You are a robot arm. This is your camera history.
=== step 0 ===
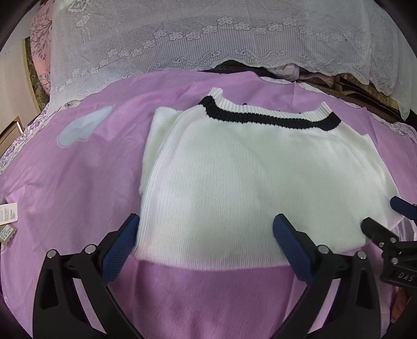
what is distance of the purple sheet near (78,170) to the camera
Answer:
167 millimeters.
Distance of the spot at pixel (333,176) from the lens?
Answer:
143 millimeters.
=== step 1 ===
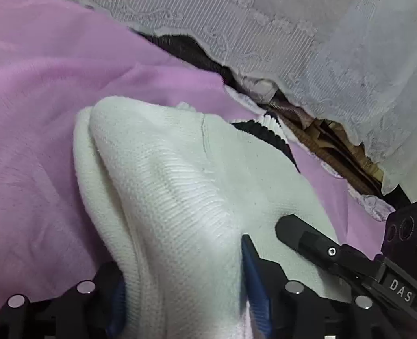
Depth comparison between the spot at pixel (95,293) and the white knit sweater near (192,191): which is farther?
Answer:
The white knit sweater near (192,191).
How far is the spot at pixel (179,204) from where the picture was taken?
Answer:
101 millimeters.
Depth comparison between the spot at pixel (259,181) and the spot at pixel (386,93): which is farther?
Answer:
The spot at pixel (386,93).
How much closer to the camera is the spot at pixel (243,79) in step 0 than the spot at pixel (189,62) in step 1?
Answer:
142 millimeters.
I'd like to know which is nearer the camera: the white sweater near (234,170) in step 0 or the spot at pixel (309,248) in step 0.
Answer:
The spot at pixel (309,248) in step 0.
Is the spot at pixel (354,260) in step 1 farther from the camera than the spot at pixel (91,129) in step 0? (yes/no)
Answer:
No.
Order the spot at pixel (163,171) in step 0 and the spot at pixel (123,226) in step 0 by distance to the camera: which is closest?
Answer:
The spot at pixel (123,226) in step 0.
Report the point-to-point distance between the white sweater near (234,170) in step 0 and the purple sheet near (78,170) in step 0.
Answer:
203 millimeters.
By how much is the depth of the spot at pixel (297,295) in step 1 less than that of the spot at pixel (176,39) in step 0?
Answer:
346 millimeters.
